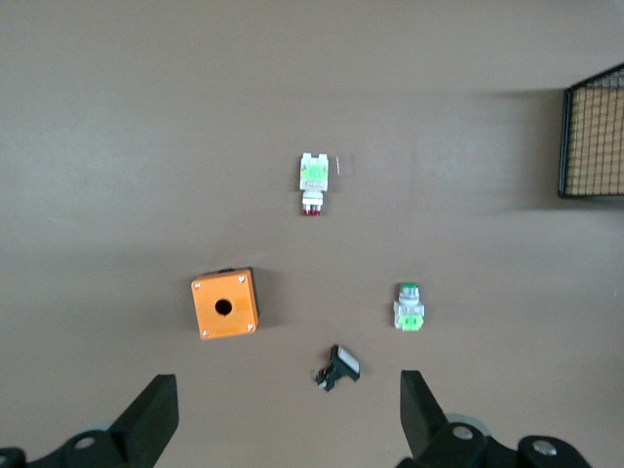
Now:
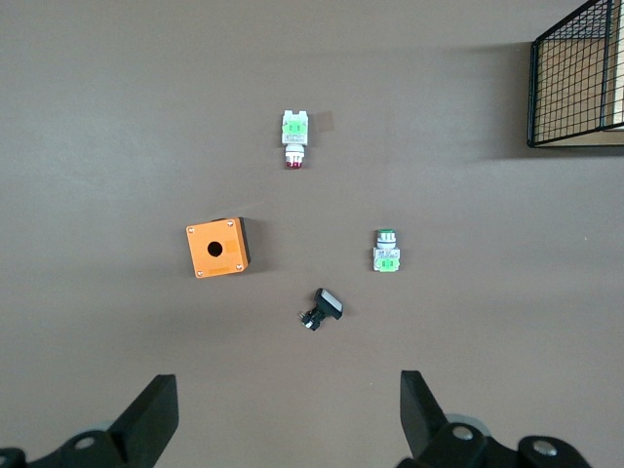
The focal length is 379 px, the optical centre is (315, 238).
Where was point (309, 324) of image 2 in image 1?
[323, 384]
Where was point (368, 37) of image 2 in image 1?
[394, 77]
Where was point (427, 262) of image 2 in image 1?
[451, 318]
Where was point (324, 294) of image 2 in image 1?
[340, 354]
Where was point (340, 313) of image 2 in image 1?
[358, 374]
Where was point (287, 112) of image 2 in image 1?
[305, 155]
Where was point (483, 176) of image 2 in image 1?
[511, 228]
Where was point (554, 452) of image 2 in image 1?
on the gripper
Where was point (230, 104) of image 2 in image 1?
[242, 143]
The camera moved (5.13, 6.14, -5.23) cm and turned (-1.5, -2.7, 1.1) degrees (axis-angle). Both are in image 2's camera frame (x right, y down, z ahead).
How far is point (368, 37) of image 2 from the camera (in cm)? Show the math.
Same point in image 1: (394, 77)
Lens distortion: small
Corrected for the turn = (394, 77) rotated by (1.5, 2.7, -1.1) degrees = (411, 62)
Shift in x = 411 - 368 = 43 px
Pixels from centre = 411 - 315 = 96 px
Depth = (focal length * move right - pixels from centre * move ahead) / shift = (379 * 5.13 - 96 * (-5.23)) / 43 = (1944.27 - (-502.08)) / 43 = 2446.35 / 43 = 56.9 cm
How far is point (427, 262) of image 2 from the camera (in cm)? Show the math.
Same point in image 1: (451, 318)
Lens distortion: small
Corrected for the turn = (451, 318) rotated by (1.5, 2.7, -1.1) degrees = (472, 306)
Shift in x = 472 - 427 = 45 px
Pixels from centre = 472 - 315 = 157 px
Depth = (focal length * move right - pixels from centre * move ahead) / shift = (379 * 5.13 - 157 * (-5.23)) / 45 = (1944.27 - (-821.11)) / 45 = 2765.38 / 45 = 61.5 cm
